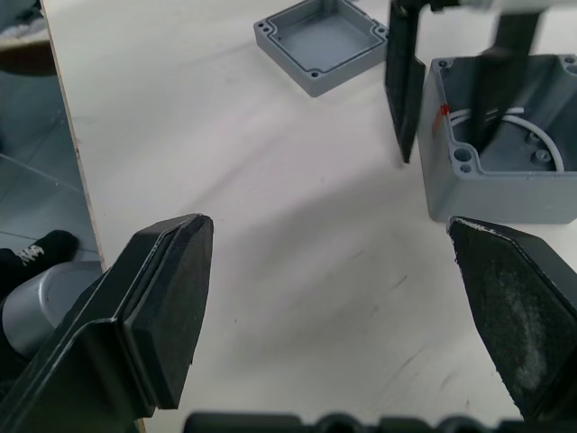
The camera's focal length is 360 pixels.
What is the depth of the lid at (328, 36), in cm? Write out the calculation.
Physical size ≈ 7.2 cm
Opposite edges: (278, 64), (368, 16)
Size in pixels = √((368 − 278)² + (64 − 16)²) = 102 px
Distance from the camera = focal length × physical size / size in pixels = 360 × 7.2 / 102 = 25.4 cm
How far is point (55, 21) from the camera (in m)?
0.287
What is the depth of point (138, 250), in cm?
7.1
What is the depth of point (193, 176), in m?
0.202
